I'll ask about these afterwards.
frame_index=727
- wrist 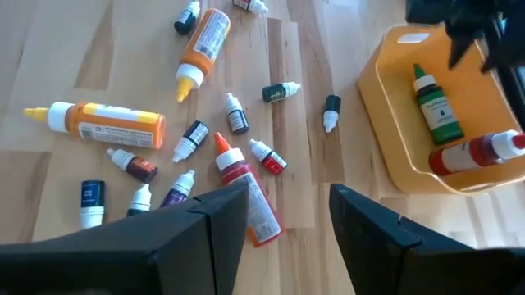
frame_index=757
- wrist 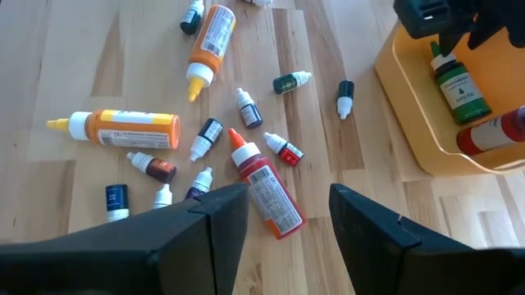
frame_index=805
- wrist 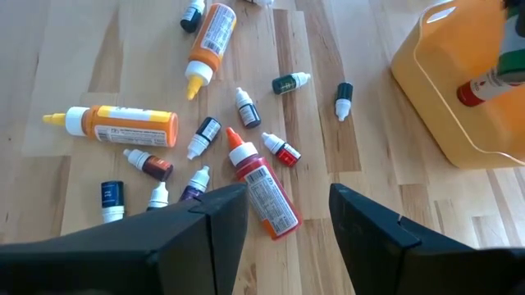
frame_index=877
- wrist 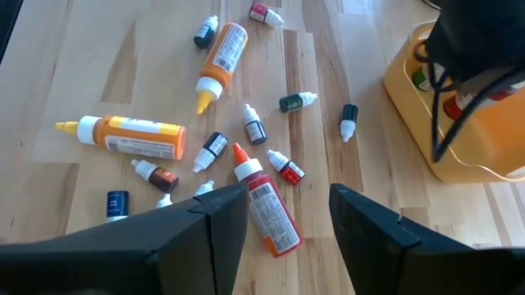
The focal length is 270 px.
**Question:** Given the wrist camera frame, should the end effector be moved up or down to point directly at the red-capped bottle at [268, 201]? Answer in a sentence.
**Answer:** Head down to aim at the red-capped bottle at [268, 201].

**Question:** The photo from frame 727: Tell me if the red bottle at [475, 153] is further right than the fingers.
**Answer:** Yes

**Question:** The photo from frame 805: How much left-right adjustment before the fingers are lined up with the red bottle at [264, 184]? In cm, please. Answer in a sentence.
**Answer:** It's 1.3 centimeters to the left.

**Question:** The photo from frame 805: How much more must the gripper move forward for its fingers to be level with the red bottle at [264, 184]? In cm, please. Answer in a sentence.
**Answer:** It's 13.1 centimeters.

